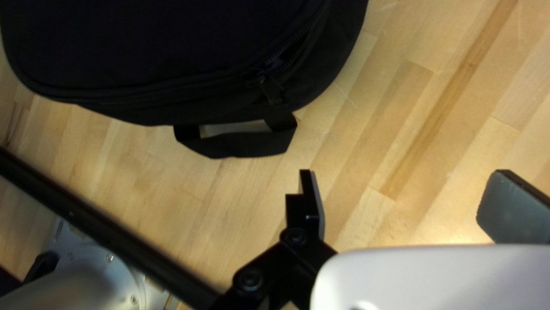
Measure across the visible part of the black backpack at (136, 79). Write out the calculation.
Actual span ~ 24.0 cm
Edge pixels: (19, 79), (333, 79)
Span in pixels = 333 - 19 = 314 px
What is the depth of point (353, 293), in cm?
7.0
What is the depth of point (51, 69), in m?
0.210
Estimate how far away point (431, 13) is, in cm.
25.9
